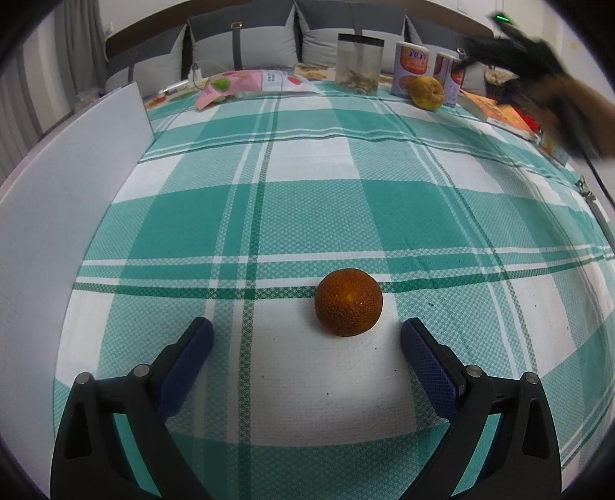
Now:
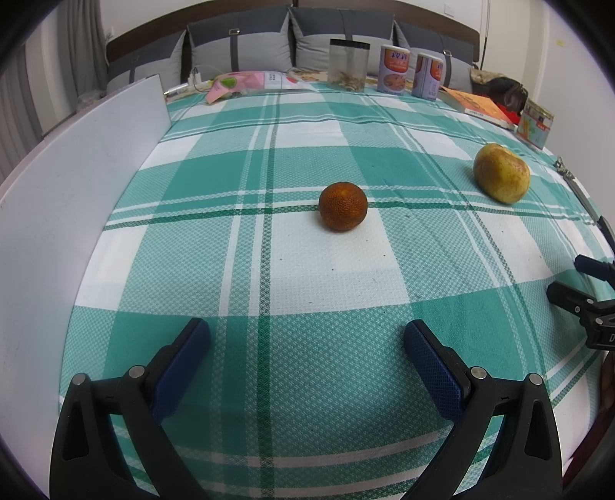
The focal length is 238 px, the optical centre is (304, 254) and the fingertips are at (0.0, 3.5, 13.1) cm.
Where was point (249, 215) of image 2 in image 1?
[225, 300]
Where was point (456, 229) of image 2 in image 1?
[486, 315]
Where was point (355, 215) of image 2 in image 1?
[364, 327]
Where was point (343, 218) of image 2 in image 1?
[347, 330]
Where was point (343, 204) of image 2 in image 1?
[347, 316]
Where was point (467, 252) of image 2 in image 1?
[494, 350]
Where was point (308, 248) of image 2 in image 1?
[297, 361]
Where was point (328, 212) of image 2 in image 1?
[327, 323]
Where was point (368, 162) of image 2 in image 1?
[384, 207]
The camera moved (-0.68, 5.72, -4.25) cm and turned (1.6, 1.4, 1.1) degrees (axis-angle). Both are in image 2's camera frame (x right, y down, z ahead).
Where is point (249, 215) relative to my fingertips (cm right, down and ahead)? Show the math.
In image 1: (225, 300)
Lens distortion: small
Without the rotation = (225, 300) rotated by (-1.6, -1.4, -1.1) degrees = (219, 309)
Parallax in y = 309 - 215 = 94 px
Pixels from centre = 309 - 254 = 55 px
Depth = (focal length * move down - pixels from centre * move ahead) / parallax = (238 * 5.72 - 55 * (-4.25)) / 94 = (1361.36 - (-233.75)) / 94 = 1595.11 / 94 = 17.0 cm
Right of the camera: about -4.0 cm
Down from the camera: about -2.9 cm
Offset = (right, down, depth) - fingertips = (-4.0, -2.9, 17.0) - (0.0, 3.5, 13.1) = (-4.0, -6.4, 3.9) cm
Between the fingers? no
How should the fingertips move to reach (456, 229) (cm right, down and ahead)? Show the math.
In image 1: (486, 315)
Lens distortion: too large to triangulate
Estimated depth: about 15.4 cm
Right of the camera: about 11.6 cm
Down from the camera: about -1.9 cm
Offset = (right, down, depth) - fingertips = (11.6, -1.9, 15.4) - (0.0, 3.5, 13.1) = (11.6, -5.4, 2.3) cm
Between the fingers? no
